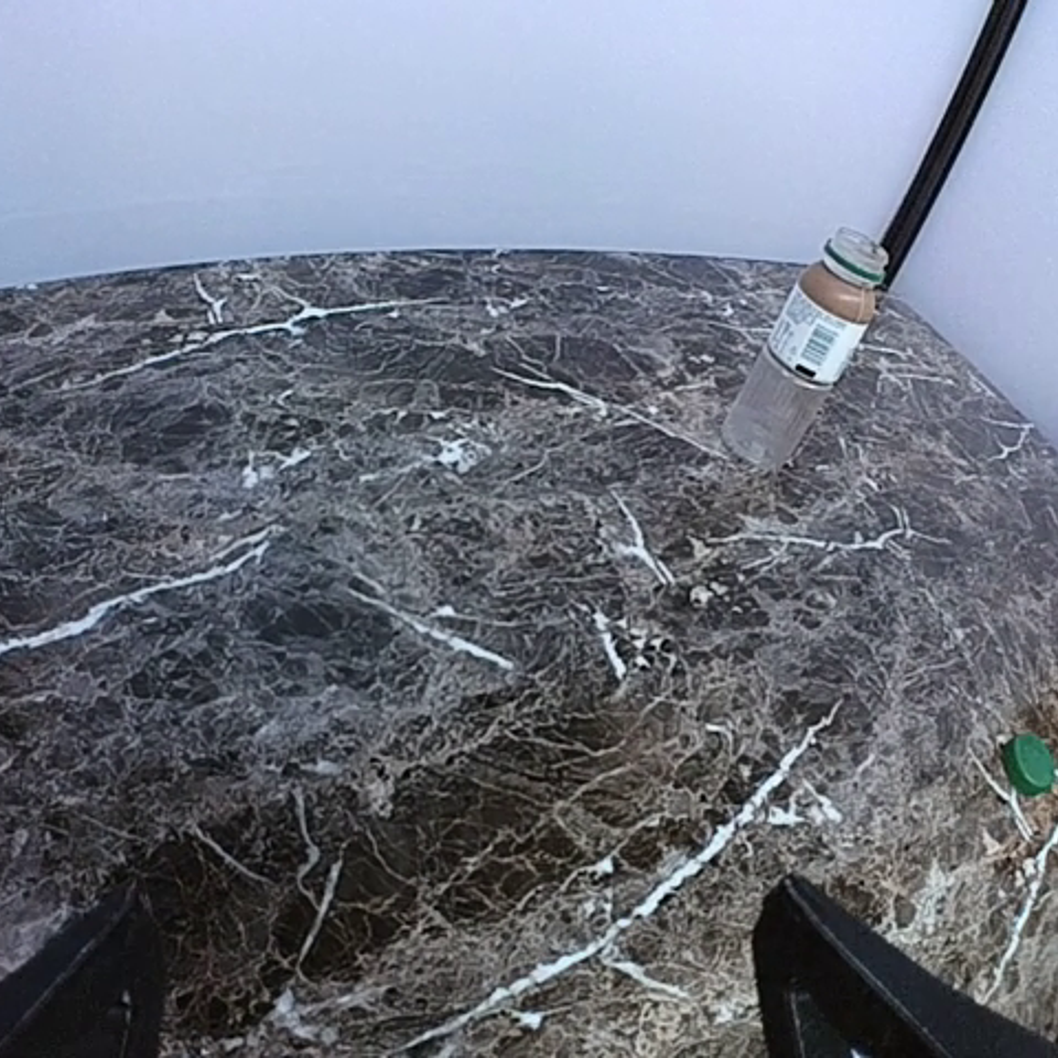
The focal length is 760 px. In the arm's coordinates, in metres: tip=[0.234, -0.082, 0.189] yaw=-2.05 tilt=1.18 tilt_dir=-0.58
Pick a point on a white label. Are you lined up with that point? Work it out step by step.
White label: at (812, 340)
Going straight down, the gripper lands at: (346, 1036)
Gap right in the picture ≈ 0.242 m
Gap up in the picture ≈ 0.340 m
Picture right, in the arm's axes = (cos(yaw), sin(yaw)) = (cos(-2.05), sin(-2.05)) = (-0.461, -0.887)
Picture up, in the arm's axes = (-sin(yaw), cos(yaw)) = (0.887, -0.461)
Move = gap right · picture right + gap up · picture up = 0.242 · (-0.461, -0.887) + 0.340 · (0.887, -0.461) = (0.190, -0.371) m
Goal = tip + move = (0.234, -0.082) + (0.190, -0.371) = (0.424, -0.453) m
Distance to move = √(0.190² + (-0.371)²) = 0.417 m
Lined up (within 0.02 m)? 0.417 ≥ 0.02, so no
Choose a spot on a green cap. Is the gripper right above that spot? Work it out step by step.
Green cap: at (1028, 761)
Going straight down, the gripper lands at: (346, 1036)
Gap right in the picture ≈ 0.384 m
Gap up in the picture ≈ 0.107 m
Picture right, in the arm's axes = (cos(yaw), sin(yaw)) = (cos(-2.05), sin(-2.05)) = (-0.461, -0.887)
Picture up, in the arm's axes = (-sin(yaw), cos(yaw)) = (0.887, -0.461)
Move = gap right · picture right + gap up · picture up = 0.384 · (-0.461, -0.887) + 0.107 · (0.887, -0.461) = (-0.082, -0.390) m
Goal = tip + move = (0.234, -0.082) + (-0.082, -0.390) = (0.152, -0.472) m
Distance to move = √((-0.082)² + (-0.390)²) = 0.399 m
Lined up (within 0.02 m)? 0.399 ≥ 0.02, so no
